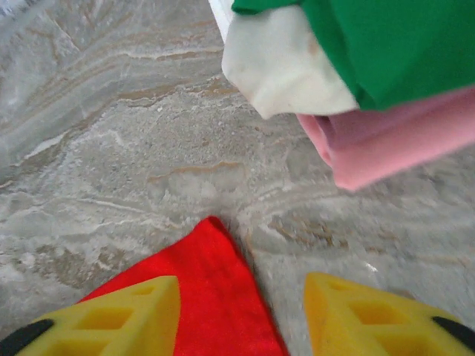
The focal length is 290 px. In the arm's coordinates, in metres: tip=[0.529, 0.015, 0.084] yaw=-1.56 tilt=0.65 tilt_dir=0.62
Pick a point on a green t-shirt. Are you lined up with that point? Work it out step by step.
Green t-shirt: pixel (399, 51)
Where the gripper would land if lowered straight down: (289, 253)
Error right in the image ≈ 0.048 m
Error up in the image ≈ 0.061 m
Image right, in the arm's axes = (cos(yaw), sin(yaw)) = (cos(-1.56), sin(-1.56)) = (0.011, -1.000)
Image up, in the arm's axes = (-sin(yaw), cos(yaw)) = (1.000, 0.011)
Move = error right · image right + error up · image up = 0.048 · (0.011, -1.000) + 0.061 · (1.000, 0.011) = (0.062, -0.047) m
Target = tip + move = (0.529, 0.015) + (0.062, -0.047) = (0.591, -0.032) m
Distance to move = √(0.062² + (-0.047)²) = 0.078 m
Lined up (within 0.02 m)? 0.078 ≥ 0.02, so no
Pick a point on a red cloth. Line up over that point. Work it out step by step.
Red cloth: pixel (225, 319)
Where the gripper would land if lowered straight down: (289, 253)
Error right in the image ≈ -0.038 m
Error up in the image ≈ -0.040 m
Image right, in the arm's axes = (cos(yaw), sin(yaw)) = (cos(-1.56), sin(-1.56)) = (0.011, -1.000)
Image up, in the arm's axes = (-sin(yaw), cos(yaw)) = (1.000, 0.011)
Move = error right · image right + error up · image up = -0.038 · (0.011, -1.000) + (-0.040) · (1.000, 0.011) = (-0.040, 0.038) m
Target = tip + move = (0.529, 0.015) + (-0.040, 0.038) = (0.489, 0.053) m
Distance to move = √((-0.040)² + 0.038²) = 0.055 m
Lined up before moving (within 0.02 m)? 0.055 ≥ 0.02, so no
